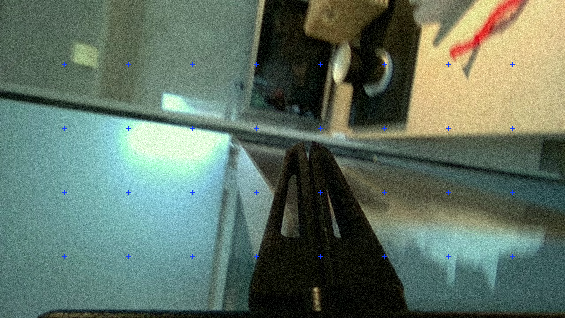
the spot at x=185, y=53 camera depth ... 1.33 metres
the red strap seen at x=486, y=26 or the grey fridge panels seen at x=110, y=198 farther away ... the grey fridge panels
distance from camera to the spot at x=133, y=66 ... 1.25 metres
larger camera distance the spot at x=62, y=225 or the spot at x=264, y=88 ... the spot at x=264, y=88
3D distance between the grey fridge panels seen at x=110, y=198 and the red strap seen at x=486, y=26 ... 0.79 metres
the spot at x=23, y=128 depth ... 0.61 metres
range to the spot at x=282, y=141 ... 0.79 metres
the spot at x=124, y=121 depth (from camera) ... 0.65 metres
